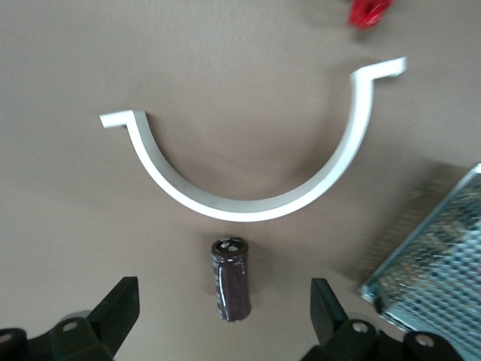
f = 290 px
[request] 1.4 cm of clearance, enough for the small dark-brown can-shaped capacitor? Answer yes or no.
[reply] no
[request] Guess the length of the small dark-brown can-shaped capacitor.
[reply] It measures roughly 7 cm.
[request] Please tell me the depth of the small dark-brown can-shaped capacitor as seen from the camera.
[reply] It's roughly 23 cm from the lens.
